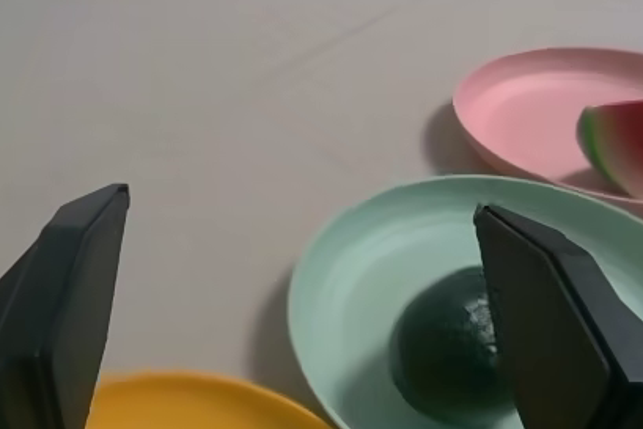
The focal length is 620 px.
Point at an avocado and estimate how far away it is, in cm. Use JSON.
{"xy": [445, 360], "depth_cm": 22.6}
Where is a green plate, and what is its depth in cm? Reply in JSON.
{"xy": [389, 247], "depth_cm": 30.5}
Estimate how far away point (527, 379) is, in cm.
10.0
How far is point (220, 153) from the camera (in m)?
0.405
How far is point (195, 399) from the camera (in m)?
0.245
